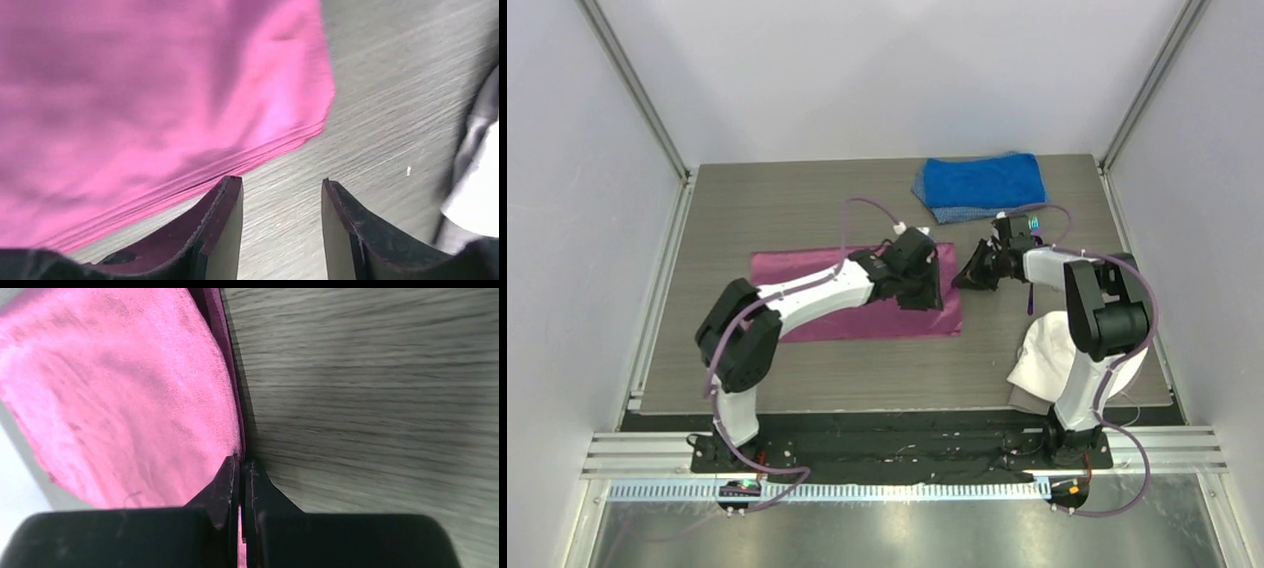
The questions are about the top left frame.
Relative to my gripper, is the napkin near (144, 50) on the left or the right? left
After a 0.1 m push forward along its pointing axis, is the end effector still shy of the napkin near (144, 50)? no
